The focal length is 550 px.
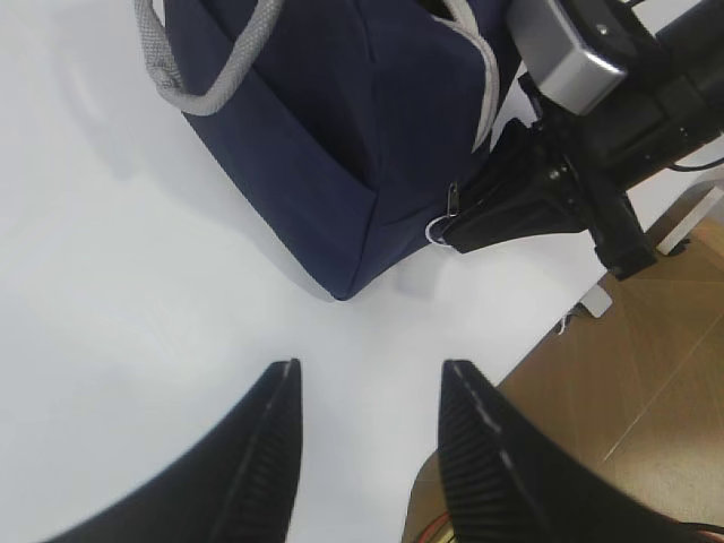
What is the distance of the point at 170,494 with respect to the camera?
0.070 meters

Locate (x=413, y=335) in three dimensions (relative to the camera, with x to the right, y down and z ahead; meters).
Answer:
(0.034, 0.054, 0.365)

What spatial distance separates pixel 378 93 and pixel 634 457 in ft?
3.571

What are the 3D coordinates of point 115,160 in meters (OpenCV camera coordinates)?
(-0.192, -0.073, 0.437)

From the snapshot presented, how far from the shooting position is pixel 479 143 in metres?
0.284

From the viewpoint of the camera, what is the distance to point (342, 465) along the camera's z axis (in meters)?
0.324

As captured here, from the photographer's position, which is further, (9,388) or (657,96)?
(9,388)

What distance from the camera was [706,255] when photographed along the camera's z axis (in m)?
1.317

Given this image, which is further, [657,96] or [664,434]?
[664,434]

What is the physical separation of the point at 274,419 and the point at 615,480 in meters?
1.153

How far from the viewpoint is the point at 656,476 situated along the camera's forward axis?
106.0 centimetres

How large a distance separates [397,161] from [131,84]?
32.0cm

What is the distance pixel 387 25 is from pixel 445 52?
1.15 inches

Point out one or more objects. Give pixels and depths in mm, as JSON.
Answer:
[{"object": "bag", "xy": [341, 136], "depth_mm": 268}]

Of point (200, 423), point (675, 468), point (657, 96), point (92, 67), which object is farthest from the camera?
point (675, 468)

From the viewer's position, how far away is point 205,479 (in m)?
0.074

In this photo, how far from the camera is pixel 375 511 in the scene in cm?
31.2

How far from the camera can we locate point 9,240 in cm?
39.9
